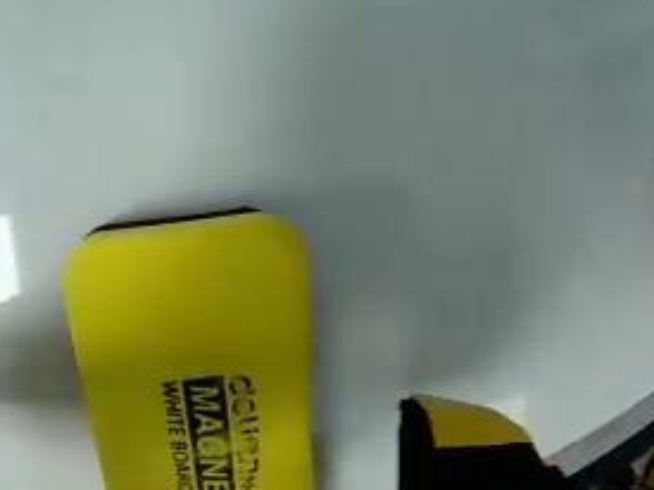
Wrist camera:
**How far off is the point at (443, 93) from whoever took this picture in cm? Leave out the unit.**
13.8

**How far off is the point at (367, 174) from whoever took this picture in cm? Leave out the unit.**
13.3

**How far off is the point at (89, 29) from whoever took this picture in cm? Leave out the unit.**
10.5

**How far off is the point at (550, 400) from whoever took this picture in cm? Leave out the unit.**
16.8

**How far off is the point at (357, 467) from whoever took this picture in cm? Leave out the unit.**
14.4

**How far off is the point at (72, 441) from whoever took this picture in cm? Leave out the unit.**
11.6

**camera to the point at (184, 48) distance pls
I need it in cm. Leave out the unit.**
11.3

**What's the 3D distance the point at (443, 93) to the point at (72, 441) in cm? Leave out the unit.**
14.1

